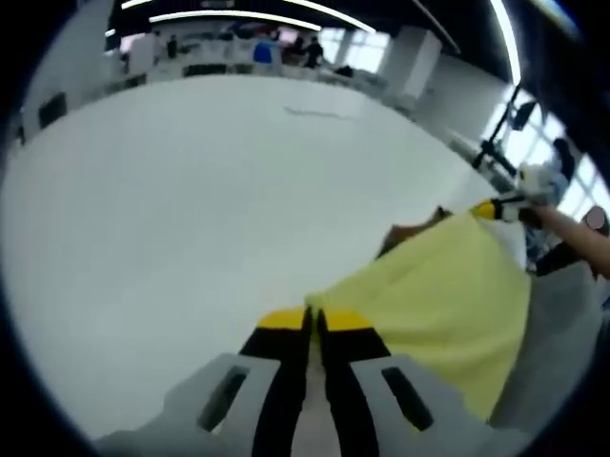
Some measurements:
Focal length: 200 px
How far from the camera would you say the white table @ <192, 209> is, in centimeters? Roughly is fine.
15 cm
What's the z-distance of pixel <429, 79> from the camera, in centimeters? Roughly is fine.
328 cm
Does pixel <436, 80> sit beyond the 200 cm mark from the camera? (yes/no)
yes
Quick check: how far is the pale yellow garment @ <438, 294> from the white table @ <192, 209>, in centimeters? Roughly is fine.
23 cm
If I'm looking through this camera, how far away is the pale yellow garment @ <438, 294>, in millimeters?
149 mm
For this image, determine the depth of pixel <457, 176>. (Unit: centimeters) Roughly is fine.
44 cm
